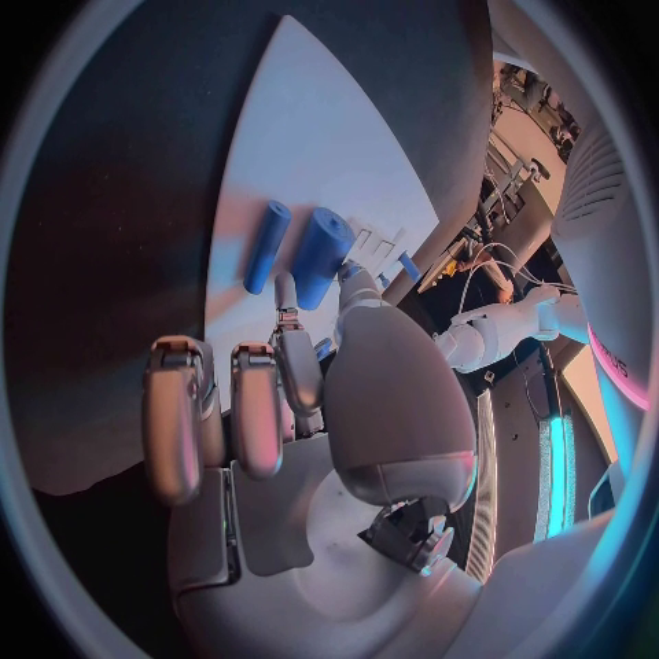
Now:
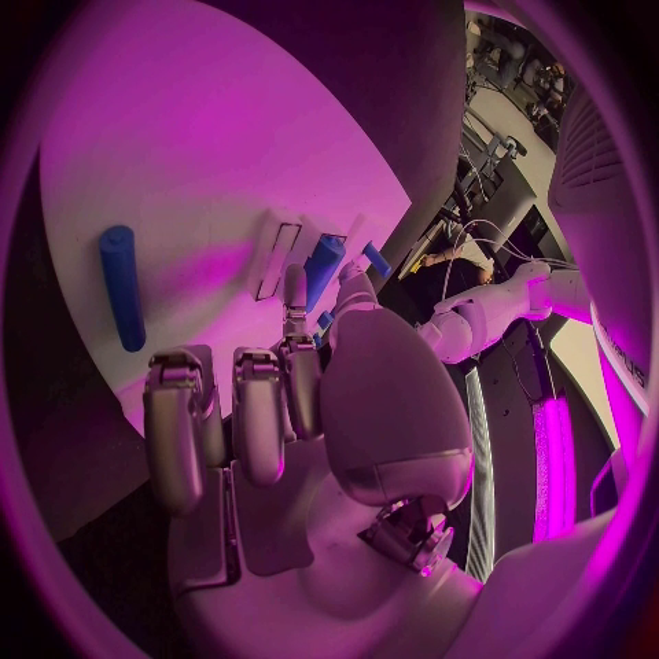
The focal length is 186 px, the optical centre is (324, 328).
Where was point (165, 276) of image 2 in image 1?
[281, 246]
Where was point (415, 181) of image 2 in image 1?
[443, 204]
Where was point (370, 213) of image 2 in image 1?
[408, 228]
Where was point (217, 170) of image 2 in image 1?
[333, 185]
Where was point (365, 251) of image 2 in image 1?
[400, 259]
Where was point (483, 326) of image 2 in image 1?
[495, 340]
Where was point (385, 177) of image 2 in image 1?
[422, 201]
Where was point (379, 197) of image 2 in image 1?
[416, 216]
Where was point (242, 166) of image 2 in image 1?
[346, 186]
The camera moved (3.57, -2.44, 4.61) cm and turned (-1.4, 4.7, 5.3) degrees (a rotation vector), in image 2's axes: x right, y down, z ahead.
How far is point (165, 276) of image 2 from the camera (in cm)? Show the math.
Same point in image 1: (281, 246)
Lens distortion: too large to triangulate
Estimated depth ≈ 7.1 cm
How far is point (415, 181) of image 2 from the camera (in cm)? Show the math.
Same point in image 1: (443, 204)
Lens distortion: too large to triangulate
Estimated depth ≈ 22.3 cm
